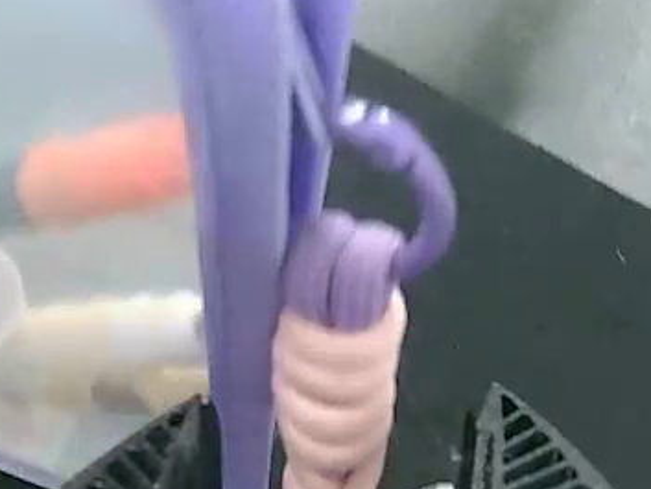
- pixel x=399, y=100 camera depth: 407 mm.
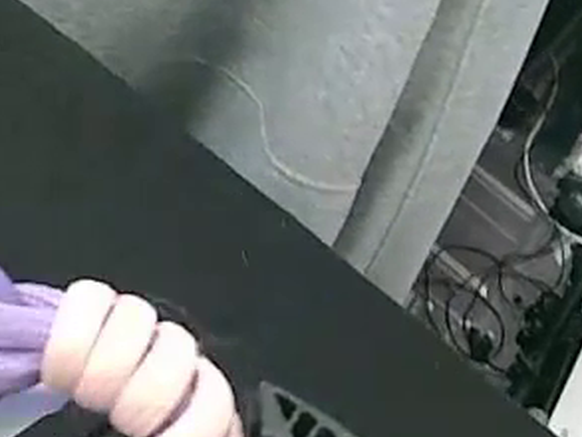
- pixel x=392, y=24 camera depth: 549 mm.
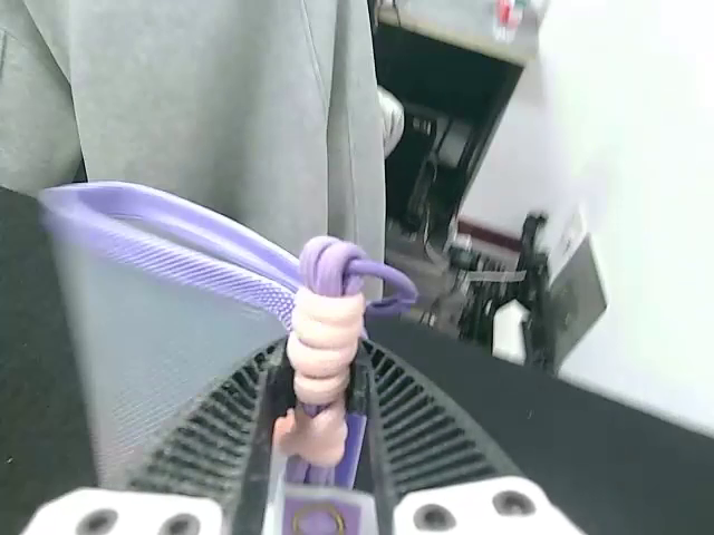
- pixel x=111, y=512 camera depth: 74 mm.
